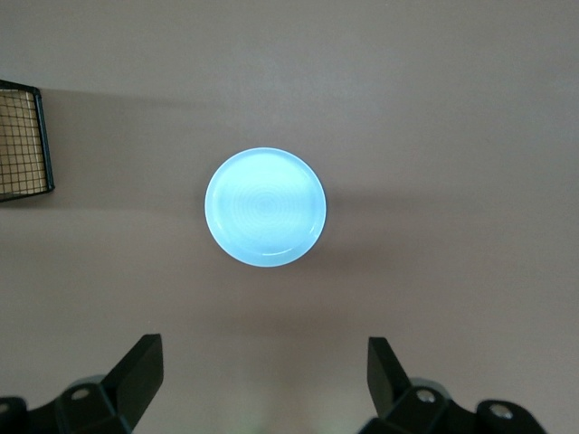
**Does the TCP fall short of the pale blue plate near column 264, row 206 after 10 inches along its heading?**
yes

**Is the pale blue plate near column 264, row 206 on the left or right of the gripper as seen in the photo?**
left

